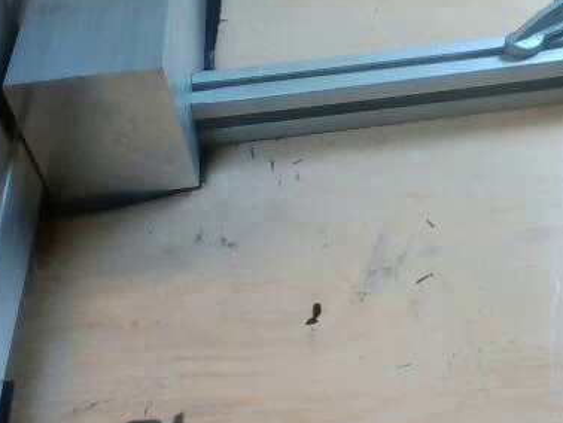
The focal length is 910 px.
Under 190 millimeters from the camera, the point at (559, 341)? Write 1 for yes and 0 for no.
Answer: 0
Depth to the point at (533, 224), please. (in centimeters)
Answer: around 44.5 centimeters
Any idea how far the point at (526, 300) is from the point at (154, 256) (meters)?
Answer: around 0.187 meters
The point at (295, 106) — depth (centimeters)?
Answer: around 50.5 centimeters
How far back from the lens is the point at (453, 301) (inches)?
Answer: around 16.5 inches
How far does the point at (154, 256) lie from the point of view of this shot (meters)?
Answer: around 0.469 meters
